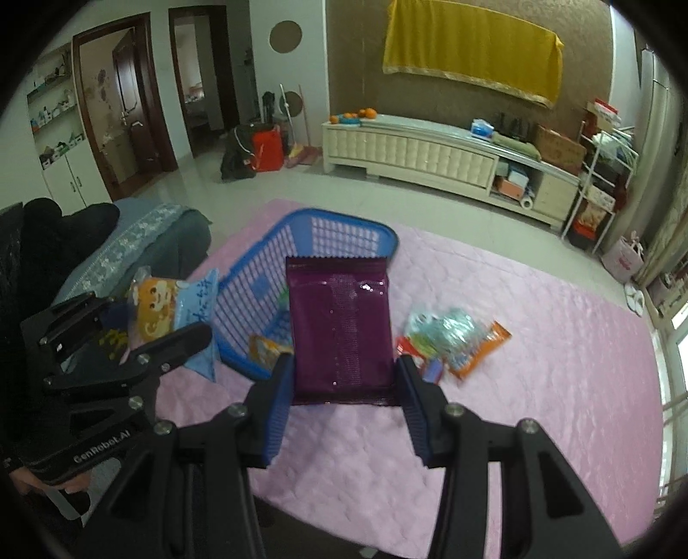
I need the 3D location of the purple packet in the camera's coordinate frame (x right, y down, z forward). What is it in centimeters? -0.3, 0.3, 12.3
